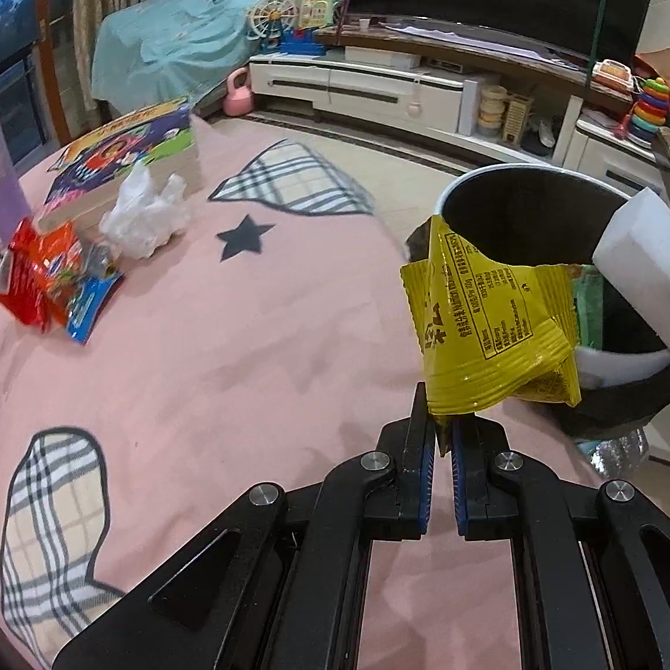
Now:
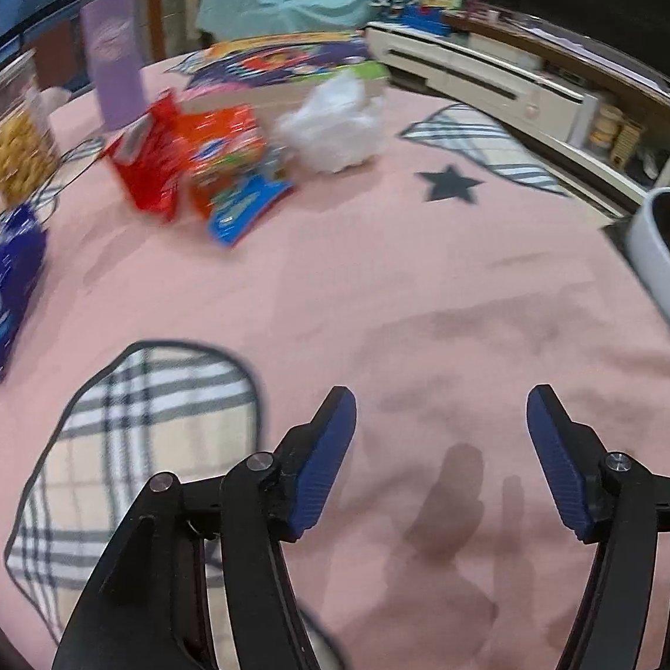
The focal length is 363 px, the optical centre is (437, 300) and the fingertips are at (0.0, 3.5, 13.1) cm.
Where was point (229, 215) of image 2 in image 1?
[78, 317]
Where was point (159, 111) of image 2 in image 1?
[15, 244]
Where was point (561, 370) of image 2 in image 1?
[327, 402]
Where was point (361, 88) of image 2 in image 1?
[149, 176]
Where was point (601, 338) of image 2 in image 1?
[372, 360]
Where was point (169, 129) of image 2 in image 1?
[27, 255]
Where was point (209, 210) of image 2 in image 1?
[66, 315]
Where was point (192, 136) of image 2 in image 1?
[45, 254]
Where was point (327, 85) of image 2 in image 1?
[127, 180]
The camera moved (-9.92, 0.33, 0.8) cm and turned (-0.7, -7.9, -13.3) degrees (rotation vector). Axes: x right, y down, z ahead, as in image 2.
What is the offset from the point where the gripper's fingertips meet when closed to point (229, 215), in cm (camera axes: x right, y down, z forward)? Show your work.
In image 1: (78, 317)
Lens distortion: too large to triangulate
Depth ≈ 18.0 cm
Right of the camera ≈ -11.9 cm
Down from the camera ≈ -4.9 cm
Offset = (right, down, depth) - fingertips = (-11.9, -4.9, 18.0) - (0.0, 3.5, 13.1) = (-11.9, -8.4, 4.9) cm
Between the fingers? no
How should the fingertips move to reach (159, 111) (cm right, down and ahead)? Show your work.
In image 1: (15, 244)
Lens distortion: too large to triangulate
Depth ≈ 14.6 cm
Right of the camera ≈ -16.6 cm
Down from the camera ≈ -11.3 cm
Offset = (right, down, depth) - fingertips = (-16.6, -11.3, 14.6) - (0.0, 3.5, 13.1) = (-16.6, -14.8, 1.5) cm
Between the fingers? no
